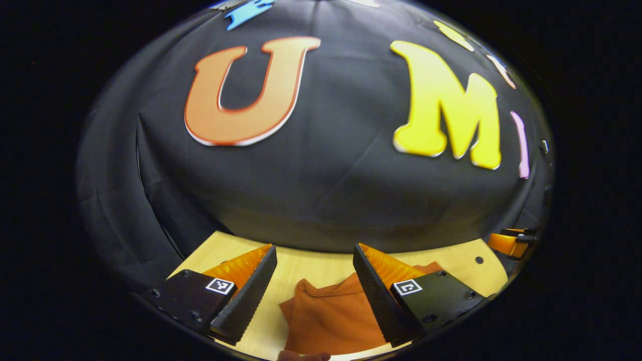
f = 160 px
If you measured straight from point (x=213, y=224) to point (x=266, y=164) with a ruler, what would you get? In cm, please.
approx 36.4 centimetres
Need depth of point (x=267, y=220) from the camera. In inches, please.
That's 14.7 inches.
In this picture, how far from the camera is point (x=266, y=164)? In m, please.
Estimated at 0.302 metres.
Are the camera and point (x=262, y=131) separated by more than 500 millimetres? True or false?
False
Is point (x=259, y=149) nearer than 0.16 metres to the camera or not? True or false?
False
